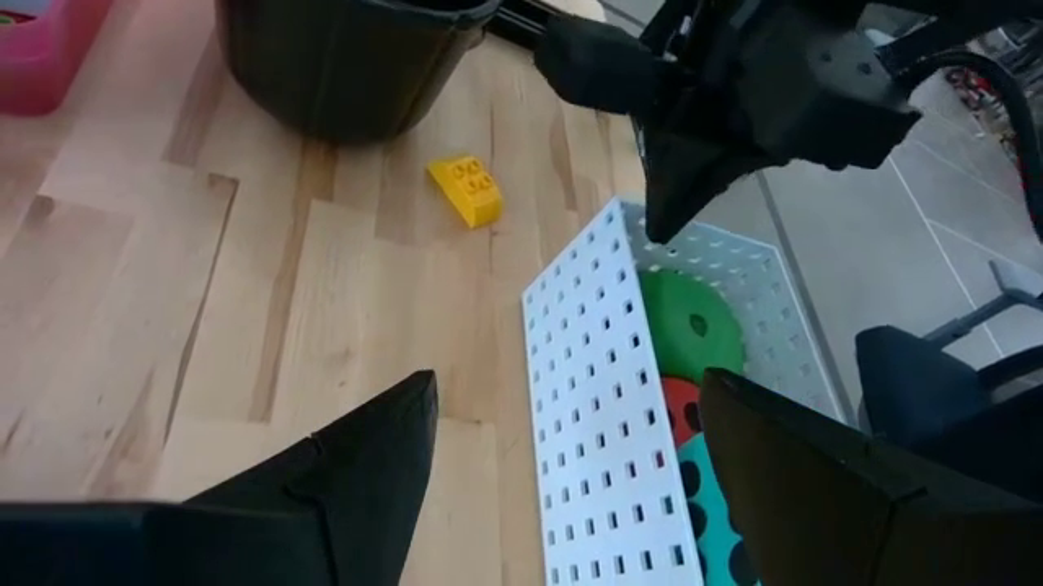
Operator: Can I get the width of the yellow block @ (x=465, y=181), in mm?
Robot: 37
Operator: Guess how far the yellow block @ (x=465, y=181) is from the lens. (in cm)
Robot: 40.3
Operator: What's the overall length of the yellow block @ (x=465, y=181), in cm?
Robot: 5.7
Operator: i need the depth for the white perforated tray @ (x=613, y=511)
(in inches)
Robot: 10.1
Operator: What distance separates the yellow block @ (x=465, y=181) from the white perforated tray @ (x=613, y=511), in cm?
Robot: 25.8
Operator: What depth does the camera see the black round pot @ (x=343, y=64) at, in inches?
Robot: 12.2
